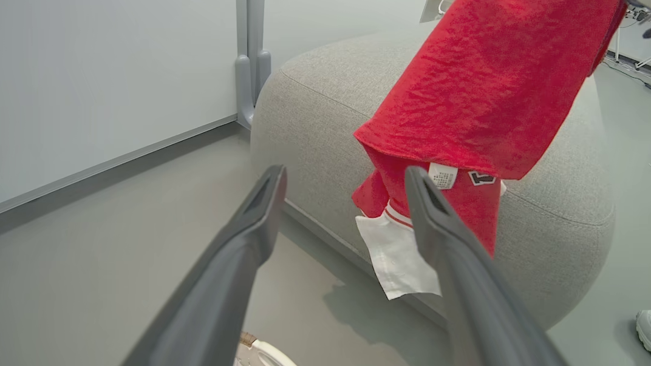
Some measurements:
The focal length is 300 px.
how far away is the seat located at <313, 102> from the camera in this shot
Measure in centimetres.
About 43.3 centimetres from the camera.
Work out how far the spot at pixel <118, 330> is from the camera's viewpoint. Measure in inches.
I'd say 18.1 inches.
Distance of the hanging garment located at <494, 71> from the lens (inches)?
Estimated at 8.6 inches.
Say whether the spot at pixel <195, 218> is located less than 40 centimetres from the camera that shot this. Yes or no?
no
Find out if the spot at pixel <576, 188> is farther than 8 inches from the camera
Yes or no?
yes
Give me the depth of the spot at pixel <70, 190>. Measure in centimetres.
It's about 62.0 centimetres away.
